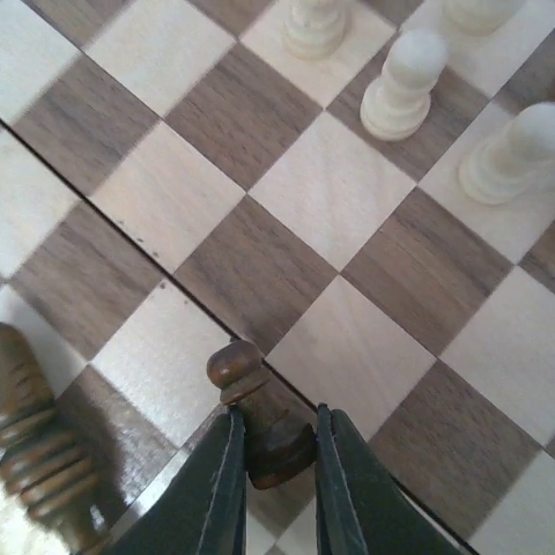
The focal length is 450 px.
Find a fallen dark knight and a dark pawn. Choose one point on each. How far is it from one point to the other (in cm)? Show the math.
Fallen dark knight: at (17, 405), depth ≈ 9.6 cm
Dark pawn: at (257, 420), depth ≈ 9.0 cm
Gap in the image plane ≈ 5.2 cm
Depth gap = 9.6 - 9.0 = 0.6 cm
Distance = sqrt(gap in the image plane^2 + depth gap^2) = sqrt(5.2^2 + 0.6^2) = 5.2 cm
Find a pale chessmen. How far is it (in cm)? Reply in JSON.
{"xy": [404, 87], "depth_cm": 9.5}
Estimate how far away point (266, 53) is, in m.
0.119
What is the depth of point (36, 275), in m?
0.115
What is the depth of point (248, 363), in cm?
8.9
